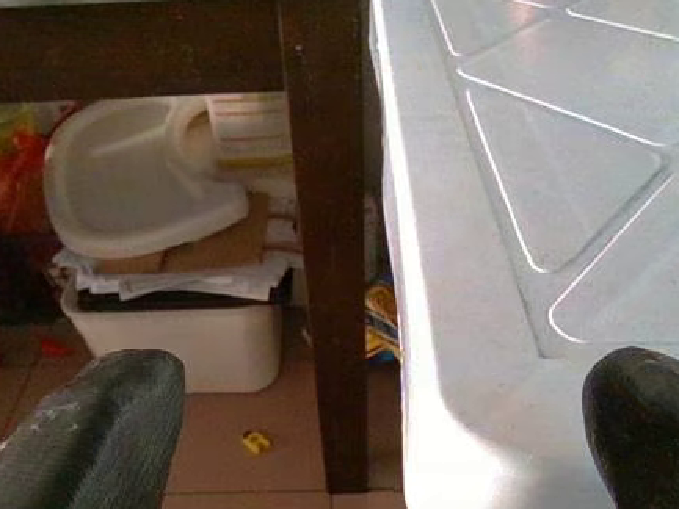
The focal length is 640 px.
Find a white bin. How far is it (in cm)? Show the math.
Location: (226, 348)
Endpoints: (82, 334), (280, 353)
Size in the image = √((280 - 82)² + (353 - 334)²) = 199 px
Real size ≈ 30.3 cm
Distance = focal length · real size / size in the image = 640 · 30.3 / 199 = 97.4 cm
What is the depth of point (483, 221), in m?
0.19
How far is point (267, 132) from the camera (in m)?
1.00
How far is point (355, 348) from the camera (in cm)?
73.0
